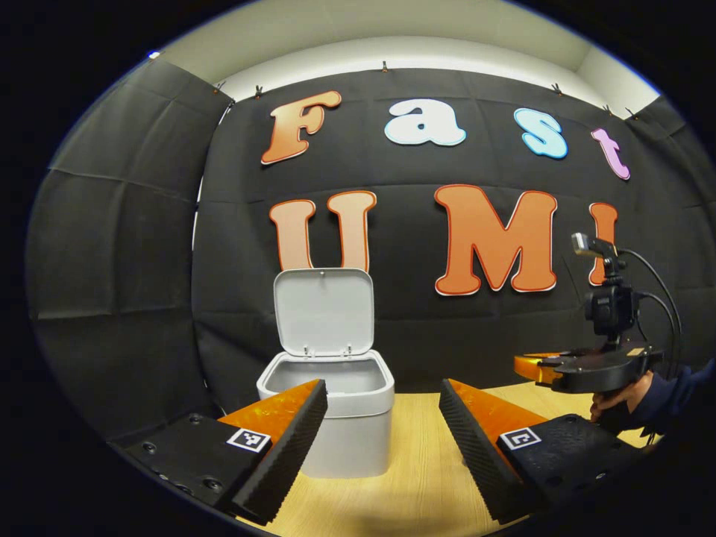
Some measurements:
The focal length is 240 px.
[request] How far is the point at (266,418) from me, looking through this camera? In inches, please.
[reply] 3.5 inches
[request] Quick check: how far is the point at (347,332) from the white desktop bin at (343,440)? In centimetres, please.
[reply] 26.1 centimetres
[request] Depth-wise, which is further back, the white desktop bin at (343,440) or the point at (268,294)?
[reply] The point at (268,294)
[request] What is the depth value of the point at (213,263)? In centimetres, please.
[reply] 71.0 centimetres
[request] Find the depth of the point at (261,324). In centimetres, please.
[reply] 73.3 centimetres
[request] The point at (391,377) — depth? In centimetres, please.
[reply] 35.2 centimetres
